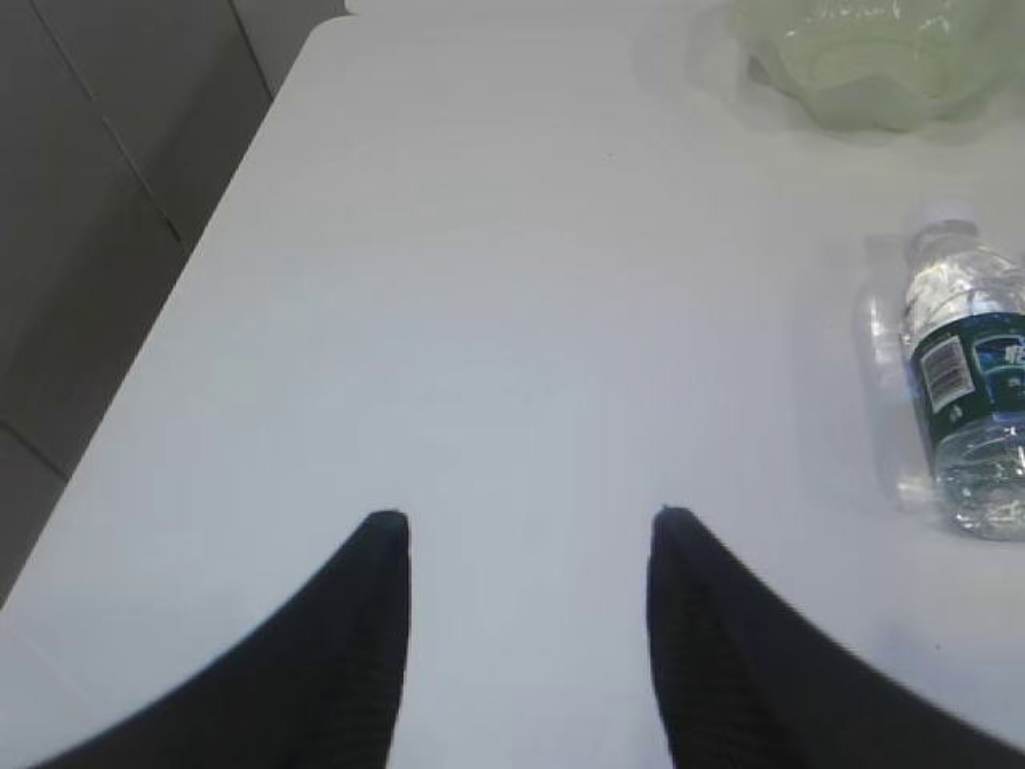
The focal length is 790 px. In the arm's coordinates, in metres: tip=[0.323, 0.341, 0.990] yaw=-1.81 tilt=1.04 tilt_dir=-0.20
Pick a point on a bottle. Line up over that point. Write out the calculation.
Bottle: pixel (964, 402)
Where the gripper would land: below the picture
Error right in the picture ≈ 0.176 m
Error up in the picture ≈ 0.146 m
Picture right, in the arm's axes = (cos(yaw), sin(yaw)) = (cos(-1.81), sin(-1.81)) = (-0.237, -0.972)
Picture up, in the arm's axes = (-sin(yaw), cos(yaw)) = (0.972, -0.237)
Move = error right × picture right + error up × picture up = 0.176 × (-0.237, -0.972) + 0.146 × (0.972, -0.237) = (0.100, -0.206) m
Target = tip + move = (0.323, 0.341) + (0.100, -0.206) = (0.423, 0.135) m
Distance to move = √(0.100² + (-0.206)²) = 0.229 m
Lined up before moving (within 0.02 m)? 0.229 ≥ 0.02, so no
